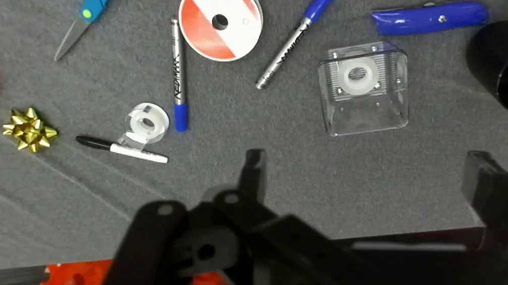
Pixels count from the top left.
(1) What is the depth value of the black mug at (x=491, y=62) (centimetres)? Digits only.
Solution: 42
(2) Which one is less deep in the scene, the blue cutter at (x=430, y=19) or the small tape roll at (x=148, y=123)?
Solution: blue cutter
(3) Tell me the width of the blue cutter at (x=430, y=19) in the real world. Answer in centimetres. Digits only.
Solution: 4
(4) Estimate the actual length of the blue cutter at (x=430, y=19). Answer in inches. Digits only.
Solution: 5
